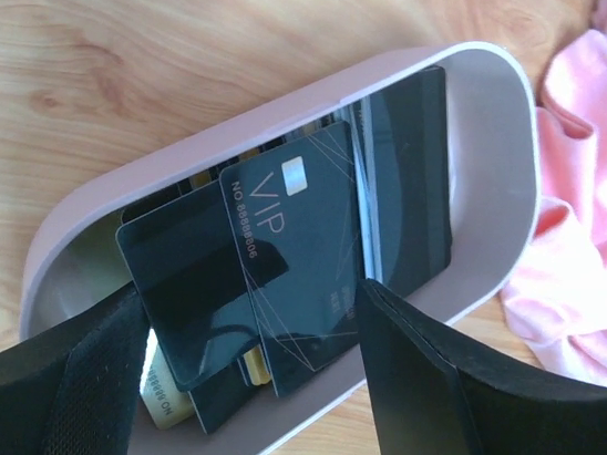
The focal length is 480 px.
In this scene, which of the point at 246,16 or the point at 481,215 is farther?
the point at 481,215

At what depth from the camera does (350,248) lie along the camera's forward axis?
170 millimetres

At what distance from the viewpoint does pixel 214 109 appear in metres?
0.165

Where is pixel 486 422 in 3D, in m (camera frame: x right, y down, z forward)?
(0.024, 0.026, 0.066)

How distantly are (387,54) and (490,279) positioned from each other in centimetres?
9.9

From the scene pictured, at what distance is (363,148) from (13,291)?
124 mm

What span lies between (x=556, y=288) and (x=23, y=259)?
9.99 inches

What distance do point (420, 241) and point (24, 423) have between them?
15.8cm

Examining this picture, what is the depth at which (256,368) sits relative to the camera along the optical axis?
6.34 inches

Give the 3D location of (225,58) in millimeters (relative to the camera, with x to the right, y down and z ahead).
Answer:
(-27, -58, 163)

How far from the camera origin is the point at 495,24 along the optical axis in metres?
0.223

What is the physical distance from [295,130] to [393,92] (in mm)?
41

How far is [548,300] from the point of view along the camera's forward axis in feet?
0.876

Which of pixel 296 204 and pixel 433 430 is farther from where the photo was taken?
pixel 296 204

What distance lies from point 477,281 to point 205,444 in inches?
4.87

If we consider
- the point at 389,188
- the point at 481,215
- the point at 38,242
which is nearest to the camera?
the point at 38,242

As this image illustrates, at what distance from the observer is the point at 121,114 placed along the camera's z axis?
14.9 centimetres

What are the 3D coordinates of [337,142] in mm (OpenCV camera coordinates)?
(10, -27, 155)

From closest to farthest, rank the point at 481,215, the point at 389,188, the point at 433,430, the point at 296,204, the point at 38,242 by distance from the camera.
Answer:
1. the point at 433,430
2. the point at 38,242
3. the point at 296,204
4. the point at 389,188
5. the point at 481,215

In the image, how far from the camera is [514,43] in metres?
0.232

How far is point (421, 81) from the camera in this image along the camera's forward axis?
171mm

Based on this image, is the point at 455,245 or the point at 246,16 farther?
the point at 455,245

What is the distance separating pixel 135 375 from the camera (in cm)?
11.5
